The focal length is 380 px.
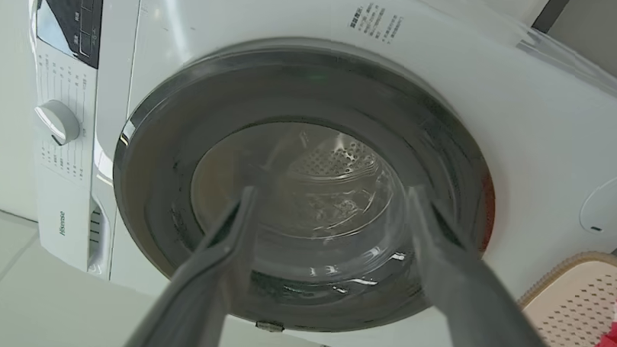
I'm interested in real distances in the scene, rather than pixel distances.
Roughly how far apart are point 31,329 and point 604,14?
177.5cm

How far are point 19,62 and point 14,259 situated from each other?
712 millimetres

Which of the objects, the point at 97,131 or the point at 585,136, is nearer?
the point at 585,136

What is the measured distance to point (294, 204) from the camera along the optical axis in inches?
23.34

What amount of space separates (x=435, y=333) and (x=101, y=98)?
0.653 meters

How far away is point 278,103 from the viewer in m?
0.408

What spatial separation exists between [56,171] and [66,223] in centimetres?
9.7

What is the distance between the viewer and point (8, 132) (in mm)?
1233

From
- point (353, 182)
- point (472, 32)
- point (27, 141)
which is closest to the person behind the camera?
point (472, 32)

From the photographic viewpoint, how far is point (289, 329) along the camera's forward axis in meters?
0.653

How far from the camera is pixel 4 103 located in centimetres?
116.9

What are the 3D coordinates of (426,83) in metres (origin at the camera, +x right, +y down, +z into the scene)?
(0.127, -0.098, 0.404)

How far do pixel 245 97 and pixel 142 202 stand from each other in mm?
223

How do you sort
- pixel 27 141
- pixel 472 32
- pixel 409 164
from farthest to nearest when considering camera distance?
pixel 27 141, pixel 409 164, pixel 472 32

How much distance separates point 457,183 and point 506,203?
0.112 meters

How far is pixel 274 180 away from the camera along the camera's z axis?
1.856ft

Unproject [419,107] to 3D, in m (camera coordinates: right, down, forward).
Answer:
(0.112, -0.067, 0.377)

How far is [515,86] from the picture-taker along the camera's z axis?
400mm

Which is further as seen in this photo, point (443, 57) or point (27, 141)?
point (27, 141)

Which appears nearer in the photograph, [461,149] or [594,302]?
[461,149]

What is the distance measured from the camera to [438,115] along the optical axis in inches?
14.94

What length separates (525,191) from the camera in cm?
47.7

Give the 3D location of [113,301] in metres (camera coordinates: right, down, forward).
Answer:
(-0.697, 0.457, 1.367)
